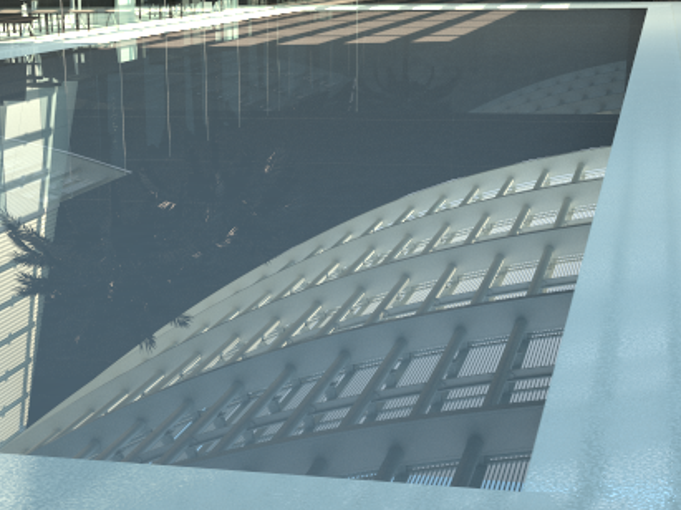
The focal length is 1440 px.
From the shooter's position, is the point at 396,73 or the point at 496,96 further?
the point at 396,73

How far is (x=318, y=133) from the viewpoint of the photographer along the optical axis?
11.5 metres

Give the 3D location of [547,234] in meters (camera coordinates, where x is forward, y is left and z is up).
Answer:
(7.20, -1.00, 0.09)

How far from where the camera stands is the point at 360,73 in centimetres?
1742

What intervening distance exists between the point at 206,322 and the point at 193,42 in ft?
64.2

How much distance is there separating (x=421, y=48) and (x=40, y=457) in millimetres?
18510

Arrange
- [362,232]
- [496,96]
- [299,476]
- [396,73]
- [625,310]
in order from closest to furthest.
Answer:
1. [299,476]
2. [625,310]
3. [362,232]
4. [496,96]
5. [396,73]

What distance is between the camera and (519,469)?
12.5ft

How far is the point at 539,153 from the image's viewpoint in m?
10.2

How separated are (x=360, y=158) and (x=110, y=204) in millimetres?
2366

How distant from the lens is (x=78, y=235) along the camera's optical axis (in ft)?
23.7

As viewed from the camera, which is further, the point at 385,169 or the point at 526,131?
the point at 526,131

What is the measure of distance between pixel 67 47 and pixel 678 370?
785 inches

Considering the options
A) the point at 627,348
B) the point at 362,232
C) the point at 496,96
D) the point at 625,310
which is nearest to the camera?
the point at 627,348

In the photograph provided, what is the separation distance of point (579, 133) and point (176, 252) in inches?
208

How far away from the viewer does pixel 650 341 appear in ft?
16.7

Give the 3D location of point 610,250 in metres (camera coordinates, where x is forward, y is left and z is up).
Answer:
(6.75, -1.22, 0.01)

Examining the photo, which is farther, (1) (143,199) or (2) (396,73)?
(2) (396,73)

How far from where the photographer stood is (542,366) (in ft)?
15.8

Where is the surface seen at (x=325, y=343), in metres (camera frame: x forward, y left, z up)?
(5.13, 0.05, -0.31)

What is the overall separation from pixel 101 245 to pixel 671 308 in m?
2.78

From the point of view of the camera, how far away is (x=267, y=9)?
38.7 m

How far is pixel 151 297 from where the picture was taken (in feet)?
19.2
